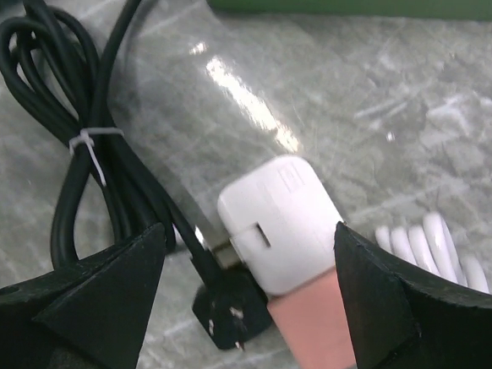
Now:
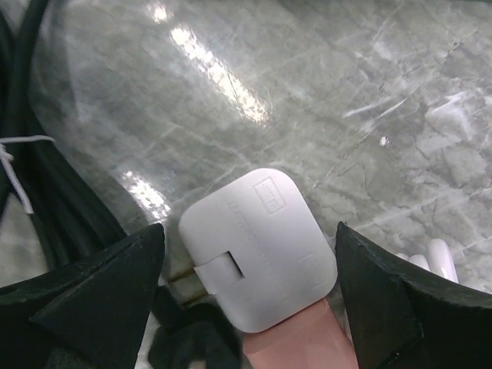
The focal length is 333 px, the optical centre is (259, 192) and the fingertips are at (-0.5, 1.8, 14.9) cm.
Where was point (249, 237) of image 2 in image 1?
[274, 214]
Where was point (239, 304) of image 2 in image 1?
[266, 269]
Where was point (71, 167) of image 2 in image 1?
[135, 155]
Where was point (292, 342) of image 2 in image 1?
[311, 301]
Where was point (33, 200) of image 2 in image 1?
[107, 178]
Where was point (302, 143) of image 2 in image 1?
[319, 138]
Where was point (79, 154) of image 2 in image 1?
[140, 148]
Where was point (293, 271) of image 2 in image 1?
[312, 242]
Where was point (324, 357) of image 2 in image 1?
[337, 315]
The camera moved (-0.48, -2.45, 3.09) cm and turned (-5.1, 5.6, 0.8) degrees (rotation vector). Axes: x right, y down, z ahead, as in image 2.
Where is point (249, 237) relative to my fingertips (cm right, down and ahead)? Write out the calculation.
Same point in image 1: (274, 214)
Lens distortion: small
Without the rotation = (274, 214) rotated by (5.1, -5.6, -0.8) degrees = (242, 184)
Shift in y = 184 − 237 = -53 px
Pixels from centre = 184 − 192 = -8 px
Depth = (focal length × move down − pixels from centre × move ahead) / shift = (333 × (-2.45) − (-8) × 3.09) / (-53) = (-815.85 − (-24.72)) / (-53) = -791.13 / (-53) = 14.9 cm
Right of the camera = (x − centre x) × depth / focal length = (249 − 259) × 14.9 / 333 = -0.4 cm
Down from the camera = (y − centre y) × depth / focal length = (237 − 192) × 14.9 / 333 = 2.0 cm
Offset = (right, down, depth) − fingertips = (-0.4, 2.0, 14.9) − (-0.5, 1.8, 14.9) = (0.1, 0.2, 0.0) cm
Between the fingers? yes
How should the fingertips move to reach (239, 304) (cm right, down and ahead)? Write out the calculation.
Same point in image 1: (266, 269)
Lens distortion: small
Without the rotation = (266, 269) rotated by (5.1, -5.6, -0.8) degrees = (234, 239)
Shift in y = 239 − 304 = -65 px
Pixels from centre = 239 − 192 = 47 px
Depth = (focal length × move down − pixels from centre × move ahead) / shift = (333 × (-2.45) − 47 × 3.09) / (-65) = (-815.85 − 145.23) / (-65) = -961.08 / (-65) = 14.8 cm
Right of the camera = (x − centre x) × depth / focal length = (239 − 259) × 14.8 / 333 = -0.9 cm
Down from the camera = (y − centre y) × depth / focal length = (304 − 192) × 14.8 / 333 = 5.0 cm
Offset = (right, down, depth) − fingertips = (-0.9, 5.0, 14.8) − (-0.5, 1.8, 14.9) = (-0.4, 3.2, -0.1) cm
Between the fingers? no
